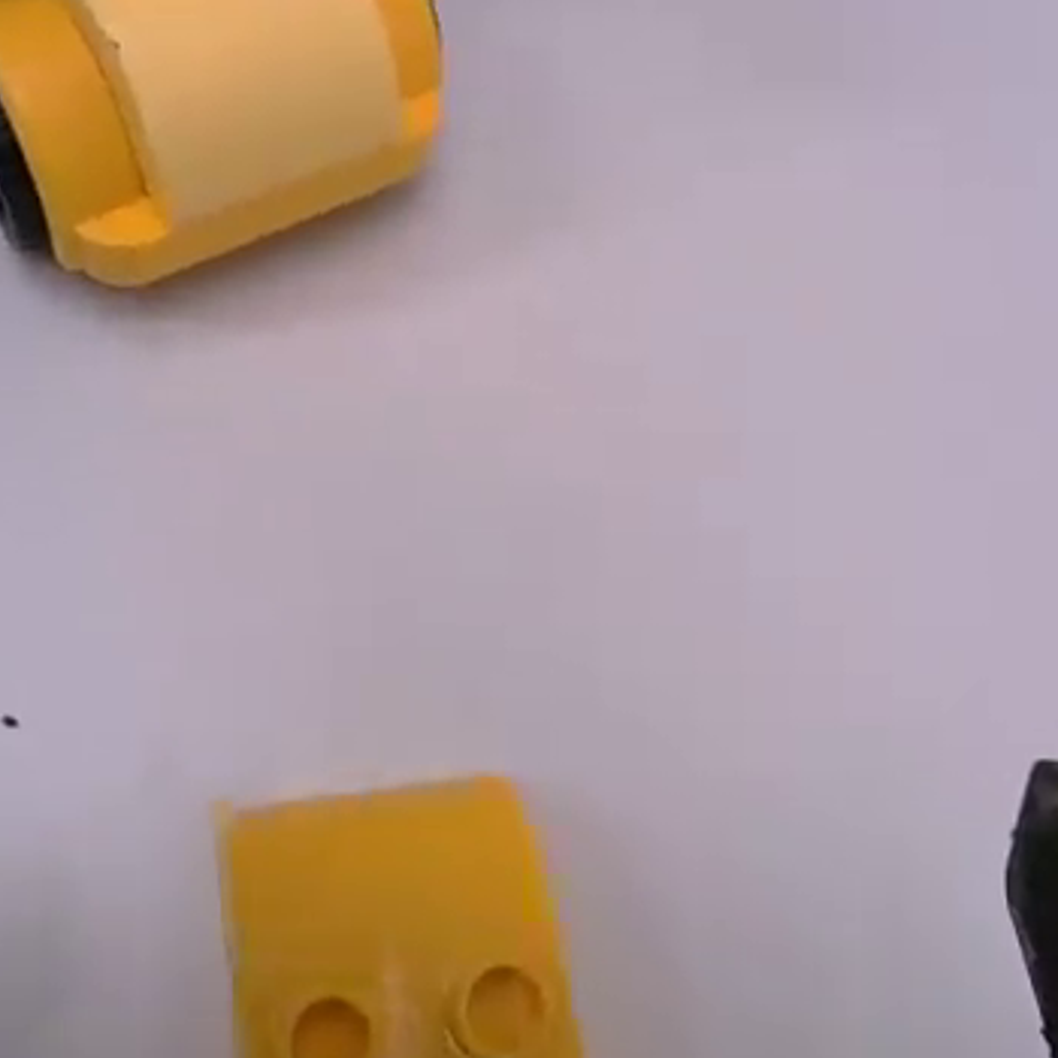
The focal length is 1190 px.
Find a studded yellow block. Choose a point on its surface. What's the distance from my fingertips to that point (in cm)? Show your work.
Where the fingertips would meet: at (487, 838), depth ≈ 9.5 cm
Studded yellow block: at (391, 917), depth ≈ 11.1 cm
Forward = object depth − fingertip depth = 11.1 − 9.5 = 1.6 cm
Right of the fingertips ≈ -0.9 cm
Down from the fingertips ≈ 1.3 cm
Total distance = √(forward² + right² + down²) = √(1.6² + (-0.9)² + 1.3²) = 2.2 cm
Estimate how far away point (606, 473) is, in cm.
16.3
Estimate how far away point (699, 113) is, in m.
0.195
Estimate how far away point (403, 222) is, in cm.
17.4
